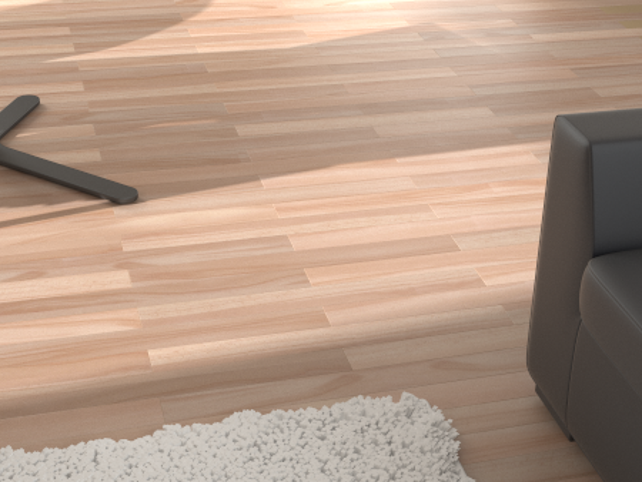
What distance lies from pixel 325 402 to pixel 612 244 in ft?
2.31

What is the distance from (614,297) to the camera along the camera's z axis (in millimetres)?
2196

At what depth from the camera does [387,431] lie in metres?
2.54

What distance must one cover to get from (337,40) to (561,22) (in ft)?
3.02

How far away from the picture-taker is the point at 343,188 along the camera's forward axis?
3.49m

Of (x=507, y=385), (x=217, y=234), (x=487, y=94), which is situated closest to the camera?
(x=507, y=385)

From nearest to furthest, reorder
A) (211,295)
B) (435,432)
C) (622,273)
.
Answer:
(622,273), (435,432), (211,295)

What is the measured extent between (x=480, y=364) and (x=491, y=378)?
0.18ft

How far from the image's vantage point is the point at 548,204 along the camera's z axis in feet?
8.06

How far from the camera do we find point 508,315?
2.97m

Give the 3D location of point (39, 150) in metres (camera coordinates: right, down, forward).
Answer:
(-0.81, -0.26, 3.63)

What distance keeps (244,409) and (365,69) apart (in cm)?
193

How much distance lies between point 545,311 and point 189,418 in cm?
75

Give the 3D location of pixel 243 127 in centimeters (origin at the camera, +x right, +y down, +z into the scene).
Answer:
(-24, -34, 382)

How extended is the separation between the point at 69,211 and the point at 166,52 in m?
1.17

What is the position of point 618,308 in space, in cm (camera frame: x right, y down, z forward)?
(51, 12, 218)

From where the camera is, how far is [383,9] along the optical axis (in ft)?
15.8

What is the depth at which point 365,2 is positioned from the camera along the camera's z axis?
4880 millimetres

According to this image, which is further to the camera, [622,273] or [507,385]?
[507,385]

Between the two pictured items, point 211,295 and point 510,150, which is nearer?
point 211,295

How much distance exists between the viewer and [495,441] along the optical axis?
8.44 feet

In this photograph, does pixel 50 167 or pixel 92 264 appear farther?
pixel 50 167

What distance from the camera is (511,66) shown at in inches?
171
